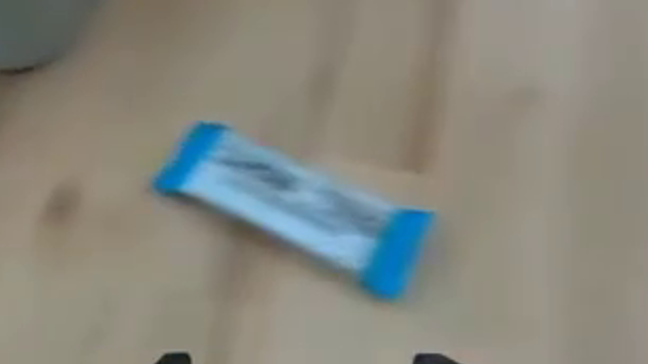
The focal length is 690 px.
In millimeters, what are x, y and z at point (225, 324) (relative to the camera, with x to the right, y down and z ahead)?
(-33, 48, 226)

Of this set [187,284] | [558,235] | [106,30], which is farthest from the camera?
[106,30]

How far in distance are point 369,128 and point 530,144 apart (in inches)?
2.37

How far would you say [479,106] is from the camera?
0.276m

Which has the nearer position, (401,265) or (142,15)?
(401,265)

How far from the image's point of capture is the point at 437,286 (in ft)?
0.788

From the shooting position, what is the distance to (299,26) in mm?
287

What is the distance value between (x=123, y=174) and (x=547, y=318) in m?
0.158

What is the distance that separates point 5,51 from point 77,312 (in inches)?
4.10

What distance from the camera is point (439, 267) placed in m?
0.243

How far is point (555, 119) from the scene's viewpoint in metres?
0.277

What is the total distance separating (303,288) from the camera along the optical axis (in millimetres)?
235

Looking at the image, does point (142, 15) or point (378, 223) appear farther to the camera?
point (142, 15)

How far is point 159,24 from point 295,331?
13.9 cm

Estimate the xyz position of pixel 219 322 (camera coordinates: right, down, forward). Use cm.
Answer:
(-3.6, 4.8, 22.6)

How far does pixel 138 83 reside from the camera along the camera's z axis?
0.879 ft

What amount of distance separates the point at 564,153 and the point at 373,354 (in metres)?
0.108

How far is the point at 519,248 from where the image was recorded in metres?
0.250

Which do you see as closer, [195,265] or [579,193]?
[195,265]

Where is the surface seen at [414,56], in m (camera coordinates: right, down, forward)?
(0.034, -0.049, 0.285)

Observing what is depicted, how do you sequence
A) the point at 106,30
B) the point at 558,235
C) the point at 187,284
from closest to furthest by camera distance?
the point at 187,284
the point at 558,235
the point at 106,30

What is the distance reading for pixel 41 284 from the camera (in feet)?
0.741

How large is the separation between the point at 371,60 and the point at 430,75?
0.94 inches
